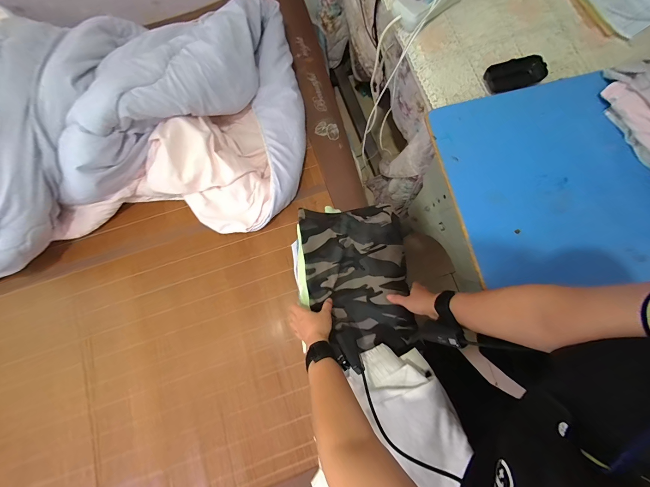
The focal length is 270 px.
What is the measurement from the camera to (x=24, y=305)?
31.04 inches

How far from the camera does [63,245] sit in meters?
0.793

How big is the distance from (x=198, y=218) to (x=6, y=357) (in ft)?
2.195

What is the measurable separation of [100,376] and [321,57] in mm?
1202

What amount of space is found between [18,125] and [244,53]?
0.527 m

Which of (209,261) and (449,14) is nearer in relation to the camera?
(449,14)

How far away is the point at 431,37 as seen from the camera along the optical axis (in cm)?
55.8

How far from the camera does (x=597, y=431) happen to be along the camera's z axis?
19.2cm

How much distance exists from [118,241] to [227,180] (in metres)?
0.407

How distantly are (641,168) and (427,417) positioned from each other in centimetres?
57.8

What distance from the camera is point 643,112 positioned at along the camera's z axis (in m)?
0.462

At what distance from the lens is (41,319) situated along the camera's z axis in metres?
0.788

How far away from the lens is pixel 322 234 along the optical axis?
0.620 metres

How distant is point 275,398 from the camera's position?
74.4 centimetres

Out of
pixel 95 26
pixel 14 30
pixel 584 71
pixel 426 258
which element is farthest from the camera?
pixel 426 258

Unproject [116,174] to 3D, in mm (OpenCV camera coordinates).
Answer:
(-510, -170, 668)

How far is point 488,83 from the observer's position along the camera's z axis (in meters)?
0.527

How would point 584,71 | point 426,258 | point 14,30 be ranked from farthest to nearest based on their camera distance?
point 426,258
point 14,30
point 584,71

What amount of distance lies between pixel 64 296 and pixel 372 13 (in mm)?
1158

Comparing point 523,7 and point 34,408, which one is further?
point 34,408

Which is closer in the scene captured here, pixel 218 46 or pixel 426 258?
pixel 218 46

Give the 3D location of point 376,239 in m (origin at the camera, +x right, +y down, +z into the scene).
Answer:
(0.123, -0.009, 0.646)

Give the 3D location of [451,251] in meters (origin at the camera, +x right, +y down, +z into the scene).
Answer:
(0.306, 0.018, 0.659)
